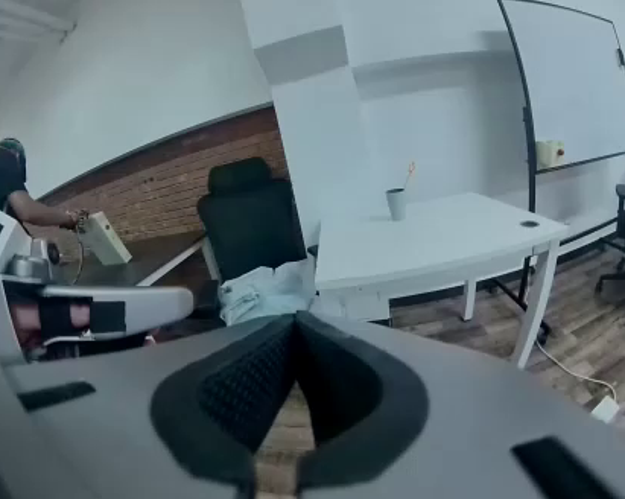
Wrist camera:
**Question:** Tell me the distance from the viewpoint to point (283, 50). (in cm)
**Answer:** 75.4 centimeters

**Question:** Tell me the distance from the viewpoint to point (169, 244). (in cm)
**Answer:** 130.7 centimeters

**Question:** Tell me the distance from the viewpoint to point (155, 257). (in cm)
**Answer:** 110.6 centimeters

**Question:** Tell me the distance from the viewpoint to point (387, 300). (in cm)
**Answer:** 130.1 centimeters

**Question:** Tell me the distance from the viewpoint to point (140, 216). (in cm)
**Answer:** 149.1 centimeters

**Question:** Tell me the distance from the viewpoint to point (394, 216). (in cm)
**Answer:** 90.0 centimeters

